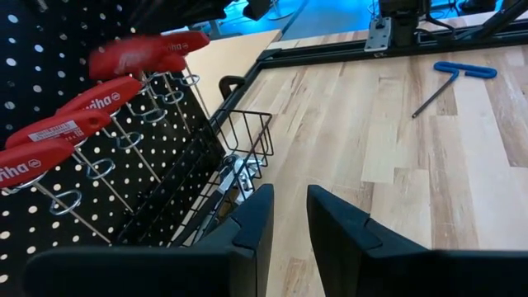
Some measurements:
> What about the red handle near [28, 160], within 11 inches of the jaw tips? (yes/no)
Yes
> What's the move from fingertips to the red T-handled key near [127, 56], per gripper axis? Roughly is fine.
6 inches left, 2 inches up and 8 inches forward to get there.
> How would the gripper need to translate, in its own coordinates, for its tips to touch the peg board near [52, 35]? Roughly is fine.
Travel 8 inches left, 3 inches up and 7 inches forward.
